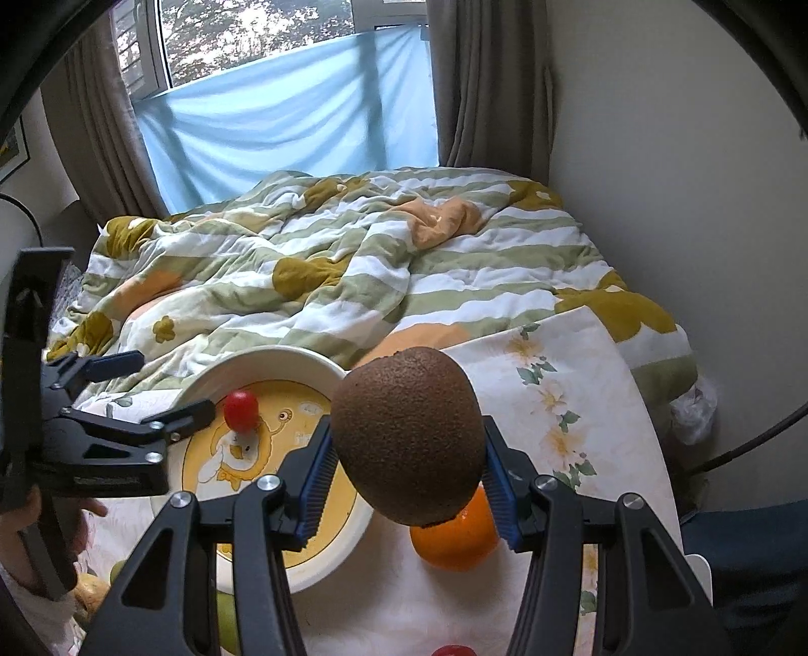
Out of the white plate and the orange fruit, which is closer in?
Answer: The orange fruit
How much is the width of the brown kiwi in centimetres?
Answer: 4.7 centimetres
So how far away from us is the red cherry tomato seen at (240, 404) in this picture in centimetres?
Answer: 22.3 centimetres
